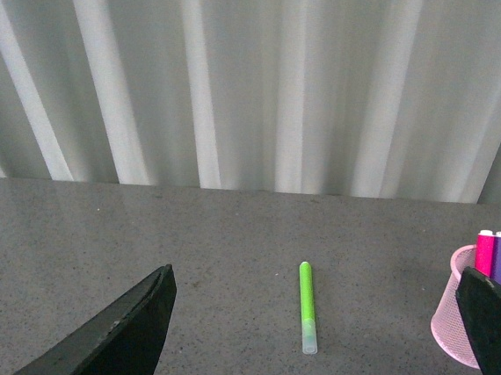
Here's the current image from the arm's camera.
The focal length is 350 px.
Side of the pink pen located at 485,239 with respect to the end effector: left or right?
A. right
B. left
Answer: A. right
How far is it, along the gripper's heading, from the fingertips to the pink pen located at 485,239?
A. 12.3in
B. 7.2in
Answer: B. 7.2in
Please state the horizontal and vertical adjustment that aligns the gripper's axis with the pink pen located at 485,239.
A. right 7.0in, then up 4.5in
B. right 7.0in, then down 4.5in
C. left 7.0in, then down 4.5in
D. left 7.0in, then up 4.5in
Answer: B. right 7.0in, then down 4.5in
